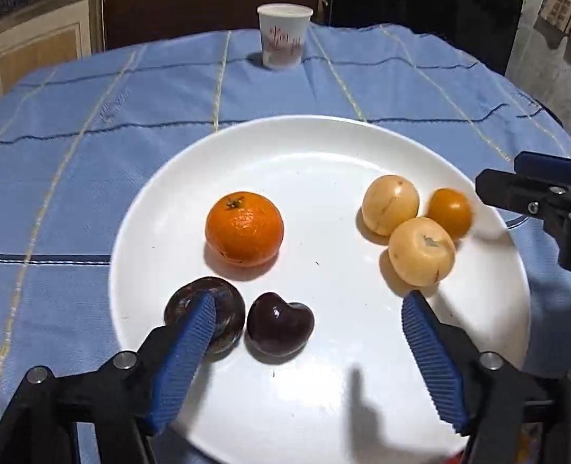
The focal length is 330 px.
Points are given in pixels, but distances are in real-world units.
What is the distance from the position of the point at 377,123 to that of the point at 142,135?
0.813 ft

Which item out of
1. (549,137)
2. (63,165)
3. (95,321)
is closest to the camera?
(95,321)

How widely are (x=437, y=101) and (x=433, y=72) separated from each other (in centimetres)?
11.1

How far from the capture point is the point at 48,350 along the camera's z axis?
0.519 ft

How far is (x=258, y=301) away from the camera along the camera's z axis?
15.9 cm

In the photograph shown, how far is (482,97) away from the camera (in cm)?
39.3

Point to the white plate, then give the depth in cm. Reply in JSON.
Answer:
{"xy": [312, 140], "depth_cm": 25.6}

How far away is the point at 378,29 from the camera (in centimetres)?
52.9

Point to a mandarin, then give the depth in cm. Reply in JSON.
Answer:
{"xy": [244, 229], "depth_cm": 17.5}

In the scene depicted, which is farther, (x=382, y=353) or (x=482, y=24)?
(x=482, y=24)

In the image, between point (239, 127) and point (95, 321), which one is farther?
point (239, 127)

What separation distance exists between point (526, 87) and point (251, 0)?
4.596ft

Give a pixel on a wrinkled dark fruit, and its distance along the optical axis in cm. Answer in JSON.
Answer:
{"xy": [228, 306], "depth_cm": 15.8}

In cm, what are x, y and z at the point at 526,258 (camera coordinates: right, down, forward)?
(20.2, 2.6, 22.0)

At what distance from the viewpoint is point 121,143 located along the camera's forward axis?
287 millimetres

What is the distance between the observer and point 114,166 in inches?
10.44

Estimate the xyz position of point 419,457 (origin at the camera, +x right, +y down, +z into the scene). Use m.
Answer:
(0.058, 0.104, 0.113)

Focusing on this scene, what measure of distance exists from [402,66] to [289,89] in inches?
7.96

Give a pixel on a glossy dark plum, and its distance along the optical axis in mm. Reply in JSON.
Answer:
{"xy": [279, 323], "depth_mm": 155}

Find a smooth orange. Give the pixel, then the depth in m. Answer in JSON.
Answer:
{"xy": [450, 212], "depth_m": 0.195}

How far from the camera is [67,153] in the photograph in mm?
275

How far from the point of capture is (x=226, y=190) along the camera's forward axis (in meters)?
0.233

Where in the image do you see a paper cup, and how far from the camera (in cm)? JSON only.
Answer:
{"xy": [284, 33], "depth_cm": 35.5}
